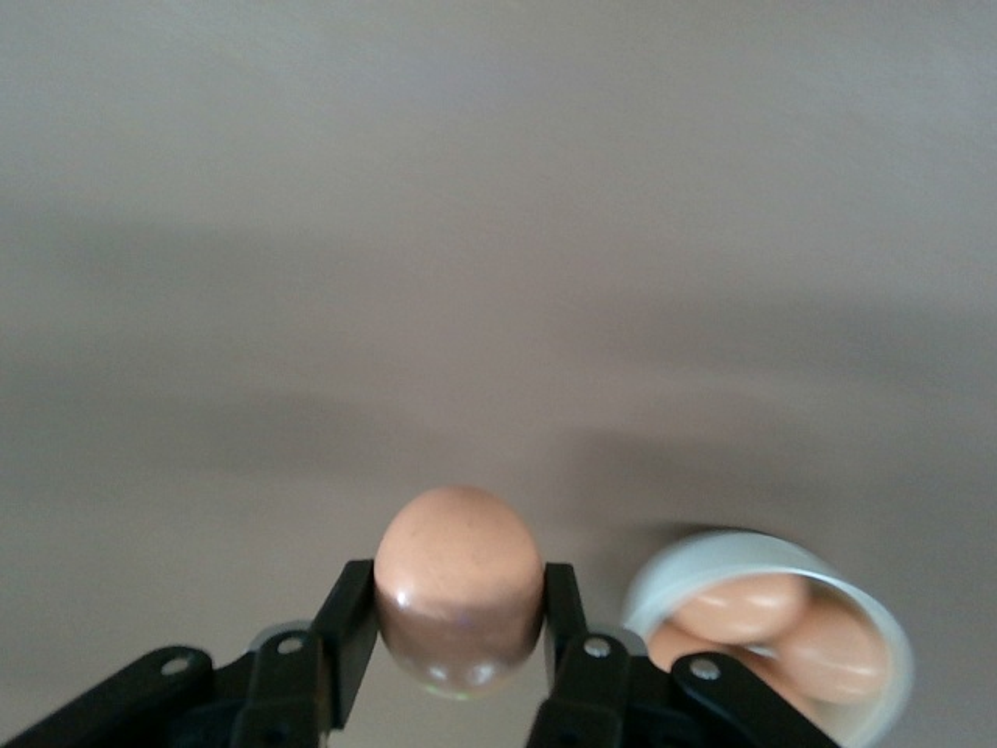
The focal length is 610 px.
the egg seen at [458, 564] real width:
4.0 cm
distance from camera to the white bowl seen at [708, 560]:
27.4 cm
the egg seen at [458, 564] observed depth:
14.2 cm
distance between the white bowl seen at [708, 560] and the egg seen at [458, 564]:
17.3 cm
